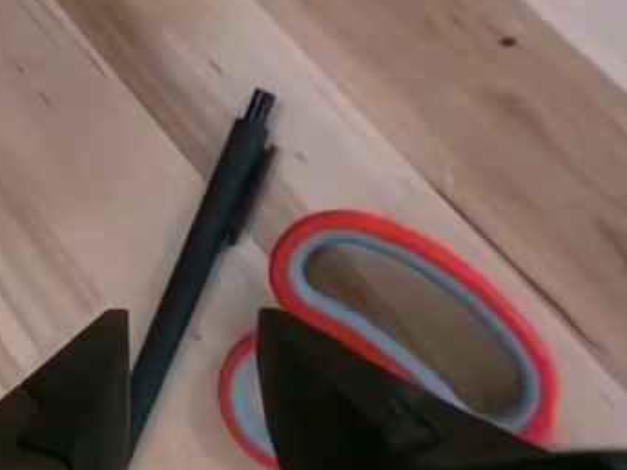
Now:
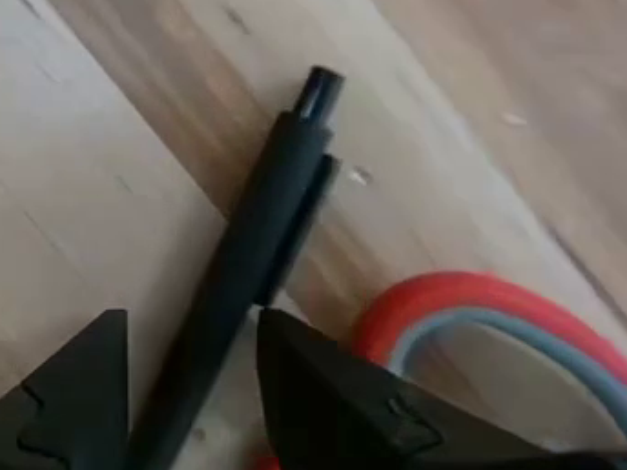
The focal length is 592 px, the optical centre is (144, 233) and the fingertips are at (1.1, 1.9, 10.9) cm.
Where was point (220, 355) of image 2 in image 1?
[203, 281]
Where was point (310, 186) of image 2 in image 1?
[254, 166]
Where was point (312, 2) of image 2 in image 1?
[261, 53]
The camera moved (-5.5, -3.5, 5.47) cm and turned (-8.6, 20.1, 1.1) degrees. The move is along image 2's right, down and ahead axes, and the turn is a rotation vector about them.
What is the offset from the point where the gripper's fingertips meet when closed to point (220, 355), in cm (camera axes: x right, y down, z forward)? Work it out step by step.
Same point in image 1: (203, 281)
Lens distortion: small
Corrected for the turn = (203, 281) rotated by (8.6, -20.1, -1.1) degrees = (-8, 192)
Disparity in x = -8 - 220 = -228 px
Pixels from centre = -8 - 144 = -152 px
Depth = (focal length * move right - pixels from centre * move ahead) / disparity = (592 * (-5.5) - (-152) * 5.47) / (-228) = (-3256 - (-831.44)) / (-228) = -2424.56 / (-228) = 10.6 cm
Right of the camera = (x - centre x) * depth / focal length = (220 - 144) * 10.6 / 592 = 1.4 cm
Down from the camera = (y - centre y) * depth / focal length = (355 - 233) * 10.6 / 592 = 2.2 cm
From the fingertips = (right, down, depth) - fingertips = (1.4, 2.2, 10.6) - (1.1, 1.9, 10.9) = (0.3, 0.3, -0.3) cm
Would closing now pinch that exact spot? yes
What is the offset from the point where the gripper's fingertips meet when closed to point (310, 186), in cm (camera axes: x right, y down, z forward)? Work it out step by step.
Same point in image 1: (254, 166)
Lens distortion: small
Corrected for the turn = (254, 166) rotated by (8.6, -20.1, -1.1) degrees = (42, 73)
Disparity in x = 42 - 310 = -268 px
Pixels from centre = 42 - 144 = -102 px
Depth = (focal length * move right - pixels from centre * move ahead) / disparity = (592 * (-5.5) - (-102) * 5.47) / (-268) = (-3256 - (-557.94)) / (-268) = -2698.06 / (-268) = 10.1 cm
Right of the camera = (x - centre x) * depth / focal length = (310 - 144) * 10.1 / 592 = 2.8 cm
Down from the camera = (y - centre y) * depth / focal length = (186 - 233) * 10.1 / 592 = -0.8 cm
From the fingertips = (right, down, depth) - fingertips = (2.8, -0.8, 10.1) - (1.1, 1.9, 10.9) = (1.7, -2.7, -0.8) cm
Would closing now pinch that exact spot? no
